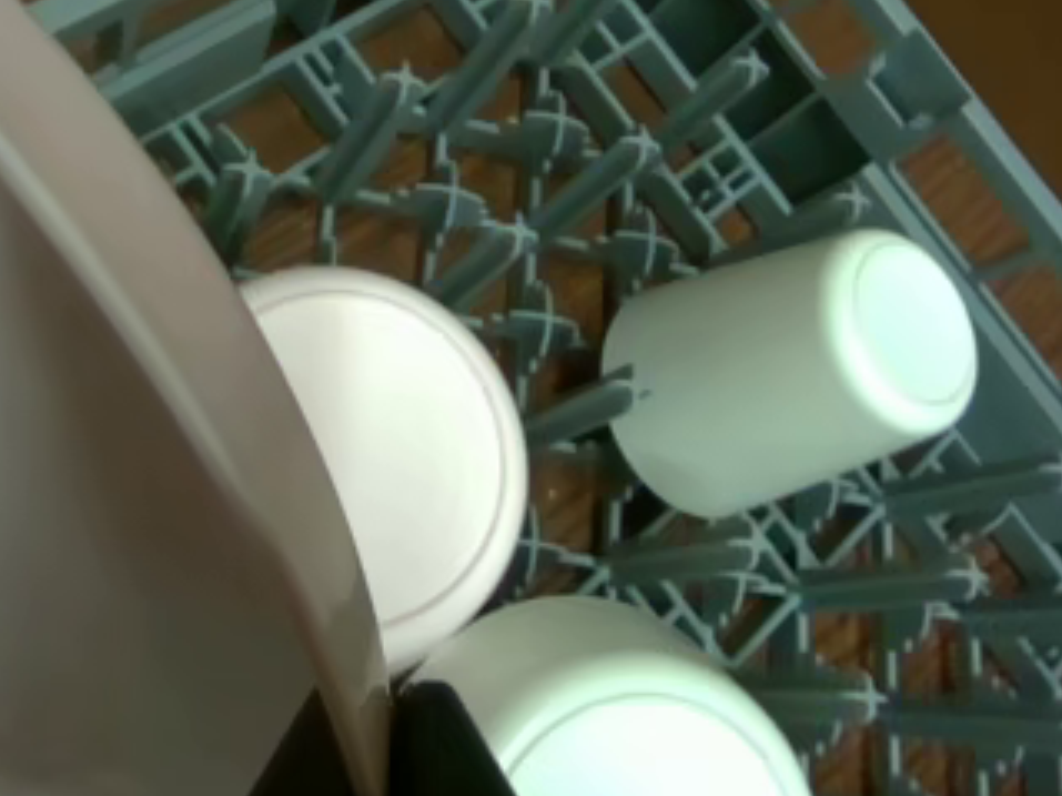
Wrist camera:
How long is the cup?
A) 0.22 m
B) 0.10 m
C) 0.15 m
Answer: B
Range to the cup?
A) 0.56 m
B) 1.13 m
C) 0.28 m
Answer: C
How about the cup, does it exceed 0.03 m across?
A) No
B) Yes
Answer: B
